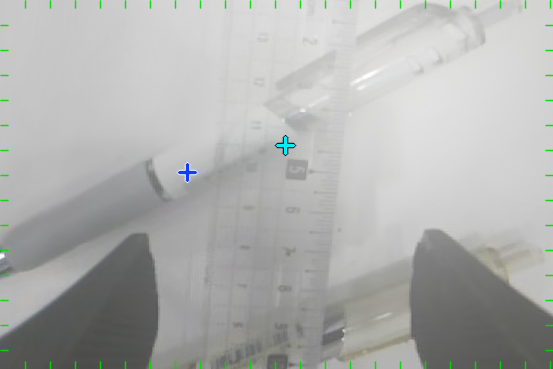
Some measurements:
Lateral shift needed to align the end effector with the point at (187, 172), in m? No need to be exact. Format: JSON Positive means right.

{"right_m": -0.02}

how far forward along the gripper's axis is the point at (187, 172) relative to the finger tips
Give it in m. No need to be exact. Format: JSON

{"answer_m": 0.01}

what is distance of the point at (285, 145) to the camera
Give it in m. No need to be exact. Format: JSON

{"answer_m": 0.13}

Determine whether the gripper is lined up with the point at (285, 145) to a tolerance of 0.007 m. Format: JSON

{"answer": false}

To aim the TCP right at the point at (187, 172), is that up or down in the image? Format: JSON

{"answer": "up"}

